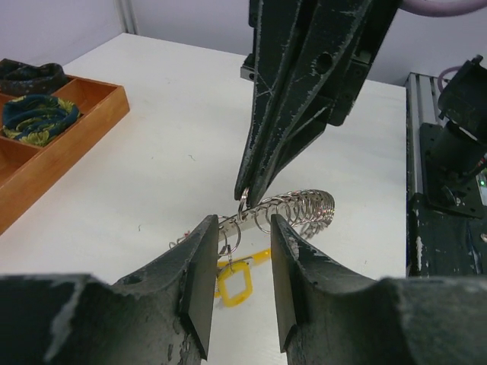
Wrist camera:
To center the gripper on the tray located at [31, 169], go left or right?

Hmm, left.

From the fingertips, how far forward (along the gripper axis) is the tray?

Close to 162 millimeters.

